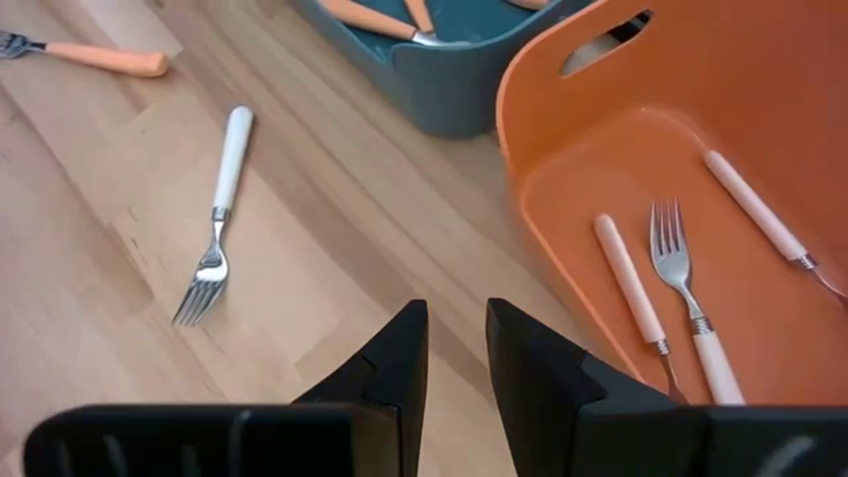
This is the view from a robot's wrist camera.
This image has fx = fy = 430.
With the gripper camera fixed, should the white-handled fork at pixel (217, 217) be shifted right or left to centre it horizontally? Answer: right
Keeping the gripper fixed, which way in the image must the orange bin at pixel (742, 80) be moved to line up with it: left or right? Answer: left
what vertical direction in the picture gets the gripper away from the orange bin at pixel (742, 80), down or up? Answer: down
Considering only the image's vertical axis, to reach the blue bin at pixel (451, 92), which way does the white-handled fork at pixel (217, 217) need to move? Answer: up
Across the image, toward the white-handled fork at pixel (217, 217), which way does the blue bin at pixel (451, 92) need to go? Left or right? Answer: left
